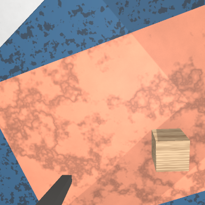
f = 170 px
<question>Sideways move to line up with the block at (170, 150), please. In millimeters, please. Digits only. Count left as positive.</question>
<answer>-44</answer>
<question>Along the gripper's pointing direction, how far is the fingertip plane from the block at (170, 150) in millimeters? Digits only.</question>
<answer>102</answer>
